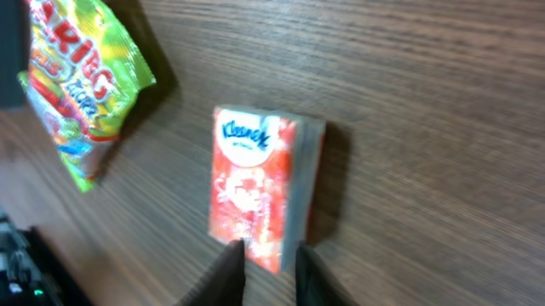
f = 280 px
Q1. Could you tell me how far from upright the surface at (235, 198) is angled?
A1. 89 degrees

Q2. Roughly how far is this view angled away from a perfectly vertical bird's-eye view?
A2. 35 degrees

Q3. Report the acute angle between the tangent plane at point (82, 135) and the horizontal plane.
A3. 32 degrees

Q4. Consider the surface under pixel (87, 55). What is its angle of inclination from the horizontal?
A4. 18 degrees

